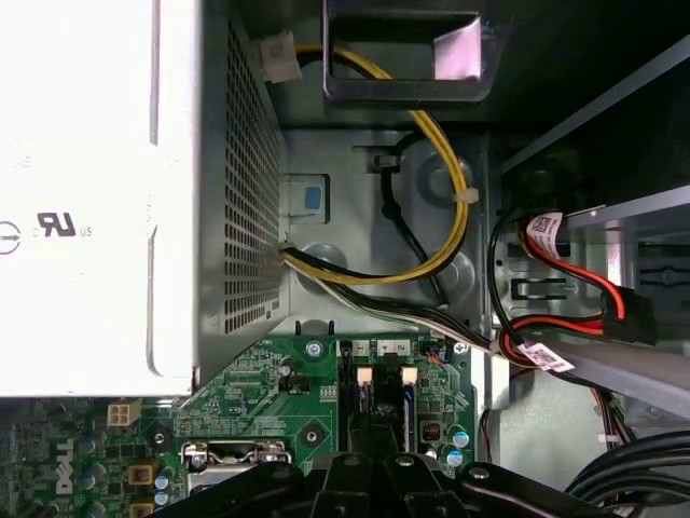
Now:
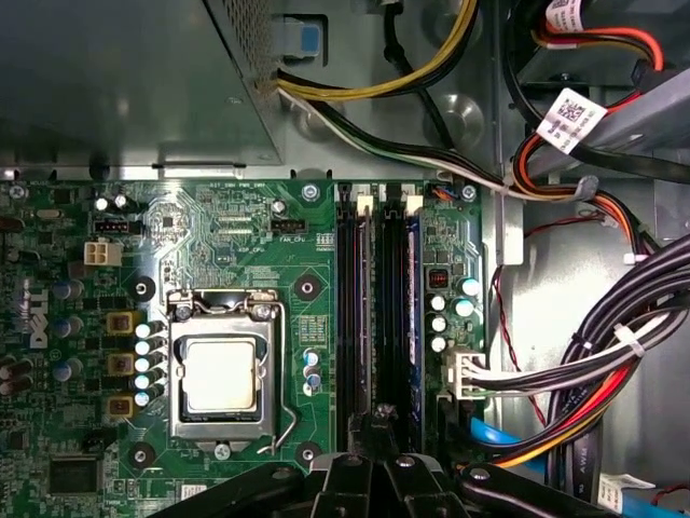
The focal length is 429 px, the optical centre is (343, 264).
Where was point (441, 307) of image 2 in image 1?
[433, 456]
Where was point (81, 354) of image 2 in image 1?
[104, 499]
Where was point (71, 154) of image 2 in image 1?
hidden
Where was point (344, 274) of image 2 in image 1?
[345, 425]
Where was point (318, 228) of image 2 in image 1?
[321, 381]
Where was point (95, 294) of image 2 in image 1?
[116, 443]
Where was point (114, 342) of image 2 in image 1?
[135, 489]
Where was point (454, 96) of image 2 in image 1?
hidden
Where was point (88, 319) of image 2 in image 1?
[110, 466]
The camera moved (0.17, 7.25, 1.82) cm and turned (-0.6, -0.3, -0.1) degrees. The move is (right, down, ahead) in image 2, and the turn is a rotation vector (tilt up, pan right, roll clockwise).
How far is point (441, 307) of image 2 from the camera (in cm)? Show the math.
Match in image 1: (433, 456)
Lens distortion: small
Without the rotation = (433, 456) rotated by (0.6, 0.3, 0.1) degrees = (435, 451)
Parallax in y = 451 - 307 = 144 px
Pixels from centre = 451 - 264 = 187 px
Depth = (focal length · move down - pixels from centre · move ahead) / parallax = (429 · 7.25 - 187 · 1.82) / 144 = (3110.25 - 340.34) / 144 = 2769.91 / 144 = 19.2 cm
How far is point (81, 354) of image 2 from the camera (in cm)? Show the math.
Match in image 1: (104, 499)
Lens distortion: small
Without the rotation = (104, 499) rotated by (0.6, 0.3, 0.1) degrees = (108, 492)
Parallax in y = 492 - 354 = 138 px
Pixels from centre = 492 - 264 = 228 px
Depth = (focal length · move down - pixels from centre · move ahead) / parallax = (429 · 7.25 - 228 · 1.82) / 138 = (3110.25 - 414.96) / 138 = 2695.29 / 138 = 19.5 cm
